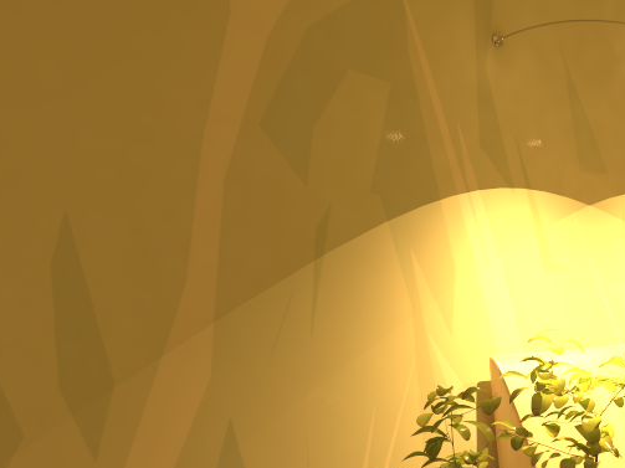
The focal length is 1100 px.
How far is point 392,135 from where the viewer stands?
2967 millimetres

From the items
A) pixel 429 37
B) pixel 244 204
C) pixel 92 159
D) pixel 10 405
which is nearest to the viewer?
pixel 10 405

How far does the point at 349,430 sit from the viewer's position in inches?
108

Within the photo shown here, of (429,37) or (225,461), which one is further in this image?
(429,37)

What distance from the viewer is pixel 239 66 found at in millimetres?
2739

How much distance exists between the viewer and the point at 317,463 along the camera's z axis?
268 cm

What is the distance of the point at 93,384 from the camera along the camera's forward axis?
240cm

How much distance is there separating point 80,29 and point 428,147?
1.01m

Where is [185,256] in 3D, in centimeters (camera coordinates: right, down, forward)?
(-30, 5, 258)

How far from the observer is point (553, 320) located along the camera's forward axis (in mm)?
3189

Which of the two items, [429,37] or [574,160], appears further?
[574,160]

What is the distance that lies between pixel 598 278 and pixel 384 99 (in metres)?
0.89

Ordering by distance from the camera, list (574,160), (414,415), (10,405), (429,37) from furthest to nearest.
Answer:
(574,160), (429,37), (414,415), (10,405)

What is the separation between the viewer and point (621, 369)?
125 inches

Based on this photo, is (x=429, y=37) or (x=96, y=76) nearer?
(x=96, y=76)

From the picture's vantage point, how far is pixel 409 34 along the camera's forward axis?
3.05 metres

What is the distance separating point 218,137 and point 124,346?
0.57 meters

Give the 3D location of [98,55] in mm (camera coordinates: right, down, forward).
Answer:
(-489, -407, 2537)

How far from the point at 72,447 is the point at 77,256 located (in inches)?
16.6

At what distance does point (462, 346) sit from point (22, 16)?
1.42 m

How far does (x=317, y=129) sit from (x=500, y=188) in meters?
0.62

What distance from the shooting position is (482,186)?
312cm

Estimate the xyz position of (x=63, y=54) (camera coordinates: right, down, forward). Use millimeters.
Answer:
(-558, -403, 2489)
